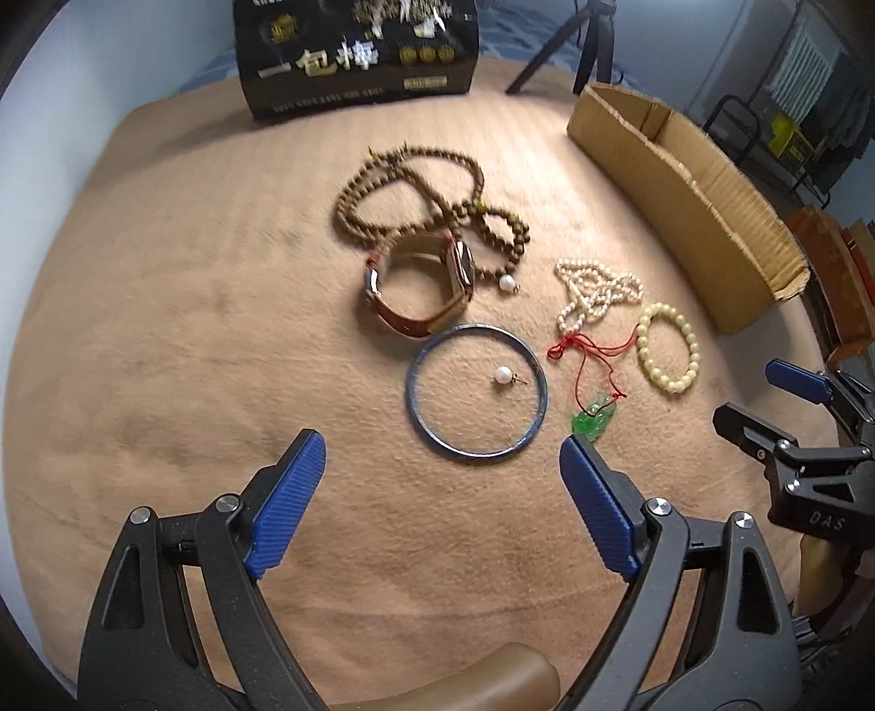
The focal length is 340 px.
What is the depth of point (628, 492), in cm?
7.5
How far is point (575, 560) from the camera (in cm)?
13.3
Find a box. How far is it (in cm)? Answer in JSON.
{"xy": [384, 68], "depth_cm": 23.6}
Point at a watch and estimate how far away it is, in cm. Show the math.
Position in the image: (454, 252)
Edge pixels: (364, 283), (473, 286)
Apparent size = √((473 - 364)² + (286 - 283)²) = 109 px
Actual size ≈ 5.4 cm
Depth = focal length · actual size / apparent size = 340 · 5.4 / 109 = 16.8 cm
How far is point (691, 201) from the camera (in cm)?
17.5
